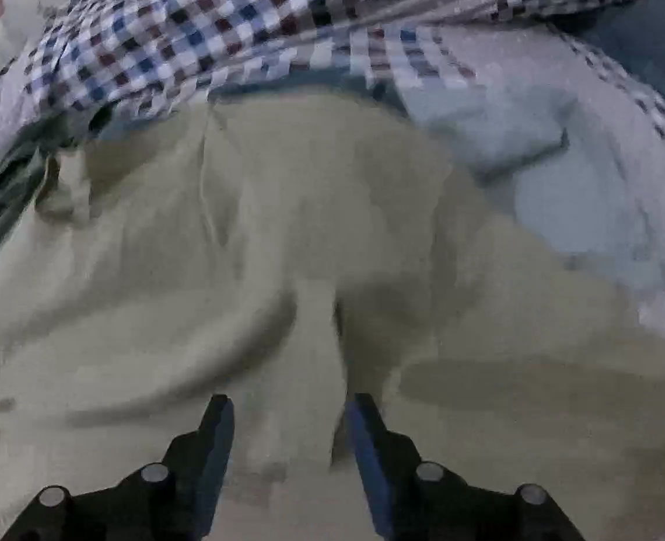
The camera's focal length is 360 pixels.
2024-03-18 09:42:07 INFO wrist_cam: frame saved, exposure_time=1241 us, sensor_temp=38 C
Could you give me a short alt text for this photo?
Two dark gripper fingers above a wrinkled beige cloth, with checked and blue fabrics behind it.
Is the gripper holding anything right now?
Nothing visible between its fingers
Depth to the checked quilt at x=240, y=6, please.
40.3 cm
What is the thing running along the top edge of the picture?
It is a bunched-up fabric with a checked pattern in blue, white and dark reddish tones.
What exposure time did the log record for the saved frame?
The log recorded an exposure time of 1241 us.
